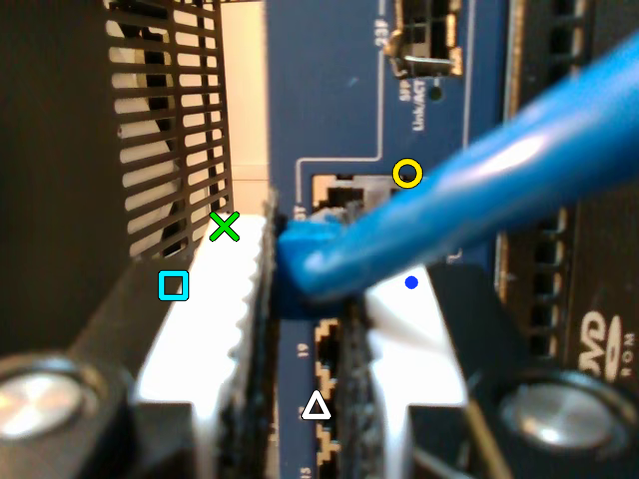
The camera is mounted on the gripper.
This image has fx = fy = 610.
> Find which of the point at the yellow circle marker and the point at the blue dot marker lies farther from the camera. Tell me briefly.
The point at the yellow circle marker, I'd say.
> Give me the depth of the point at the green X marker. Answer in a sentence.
The point at the green X marker sits about 10.7 cm away.
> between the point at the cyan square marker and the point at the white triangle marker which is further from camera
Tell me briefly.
The point at the white triangle marker, by depth.
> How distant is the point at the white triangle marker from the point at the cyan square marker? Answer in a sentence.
I get 9.0 cm.
